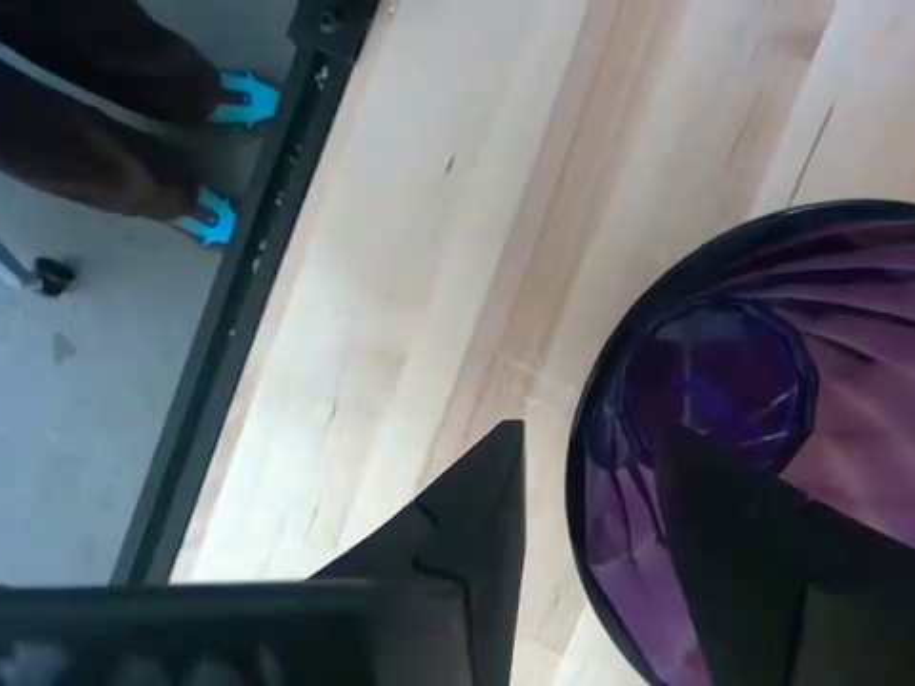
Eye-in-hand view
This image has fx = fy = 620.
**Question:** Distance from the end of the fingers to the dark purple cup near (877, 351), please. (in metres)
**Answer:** Approx. 0.048 metres

